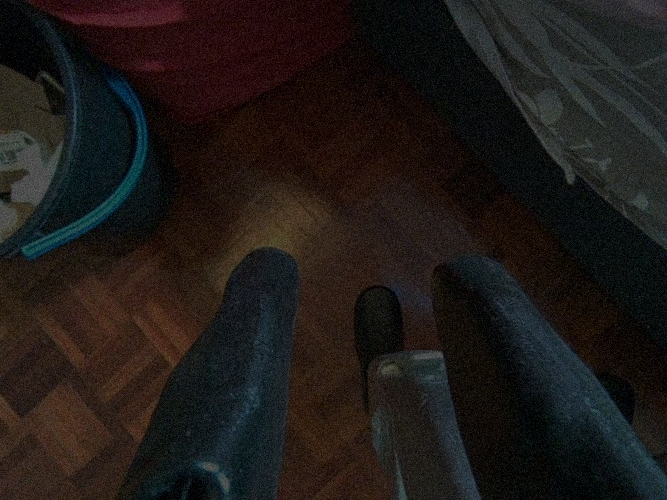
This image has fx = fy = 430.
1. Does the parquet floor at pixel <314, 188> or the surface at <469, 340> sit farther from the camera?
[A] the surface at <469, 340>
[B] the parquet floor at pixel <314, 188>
[B]
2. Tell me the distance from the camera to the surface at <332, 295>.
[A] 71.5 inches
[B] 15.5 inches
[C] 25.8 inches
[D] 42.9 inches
[C]
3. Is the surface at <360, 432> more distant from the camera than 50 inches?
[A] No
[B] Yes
[A]
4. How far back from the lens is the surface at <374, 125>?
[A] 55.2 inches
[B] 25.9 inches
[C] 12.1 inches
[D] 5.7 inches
[B]
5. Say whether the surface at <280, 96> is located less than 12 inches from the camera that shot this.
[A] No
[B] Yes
[A]
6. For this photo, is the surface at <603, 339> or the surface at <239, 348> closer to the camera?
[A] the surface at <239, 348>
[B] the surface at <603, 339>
[A]
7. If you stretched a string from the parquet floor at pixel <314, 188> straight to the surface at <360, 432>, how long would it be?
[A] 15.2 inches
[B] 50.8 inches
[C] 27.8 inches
[A]
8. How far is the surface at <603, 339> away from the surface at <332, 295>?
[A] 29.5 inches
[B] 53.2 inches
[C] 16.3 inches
[C]
